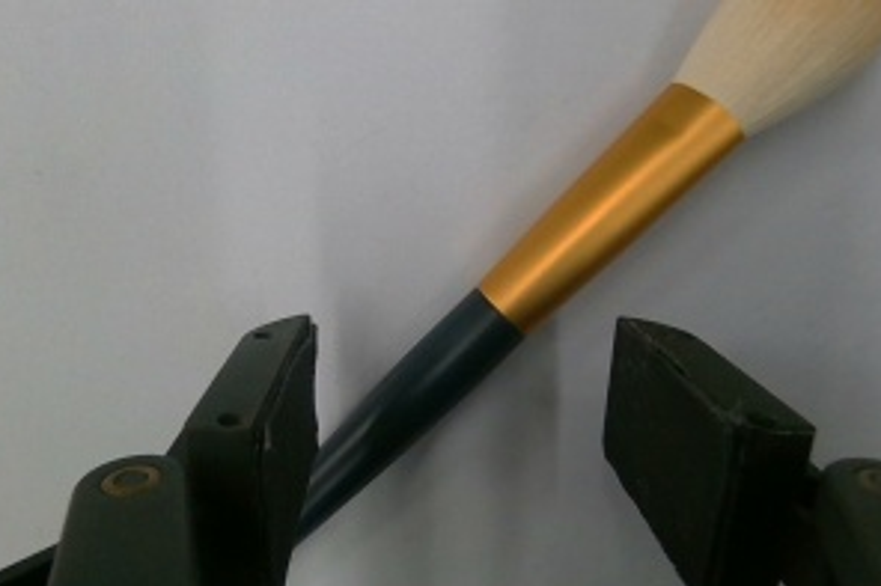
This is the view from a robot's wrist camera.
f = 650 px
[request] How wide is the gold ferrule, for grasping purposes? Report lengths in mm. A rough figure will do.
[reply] 13
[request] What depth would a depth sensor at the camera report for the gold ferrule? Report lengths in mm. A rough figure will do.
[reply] 102
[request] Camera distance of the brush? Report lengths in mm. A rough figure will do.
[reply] 96
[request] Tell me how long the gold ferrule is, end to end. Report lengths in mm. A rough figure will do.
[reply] 47
